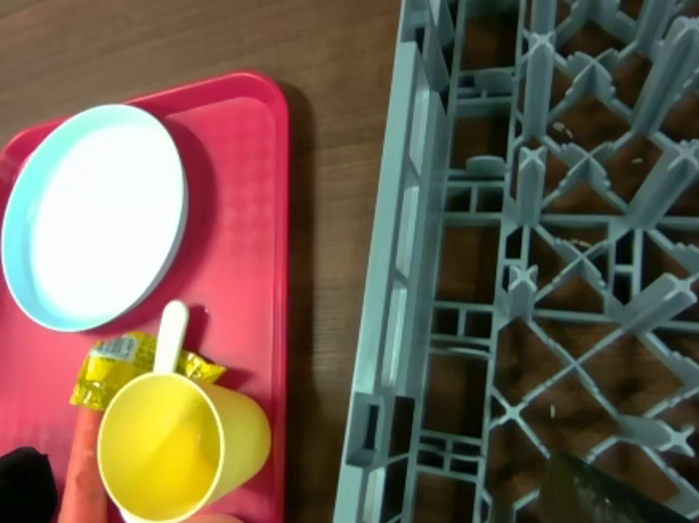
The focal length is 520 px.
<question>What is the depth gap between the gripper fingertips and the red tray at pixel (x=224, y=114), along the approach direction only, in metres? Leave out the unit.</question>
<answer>0.341</answer>
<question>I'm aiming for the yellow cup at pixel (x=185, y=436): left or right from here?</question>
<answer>left</answer>
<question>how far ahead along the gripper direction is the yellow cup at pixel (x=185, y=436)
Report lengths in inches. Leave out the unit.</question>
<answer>7.4</answer>
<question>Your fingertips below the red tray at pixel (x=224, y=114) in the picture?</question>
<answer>yes</answer>
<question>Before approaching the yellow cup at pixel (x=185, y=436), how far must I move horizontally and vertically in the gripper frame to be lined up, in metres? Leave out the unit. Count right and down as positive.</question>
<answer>-0.069, 0.154</answer>
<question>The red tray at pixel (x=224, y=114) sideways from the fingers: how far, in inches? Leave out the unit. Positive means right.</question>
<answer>-2.1</answer>
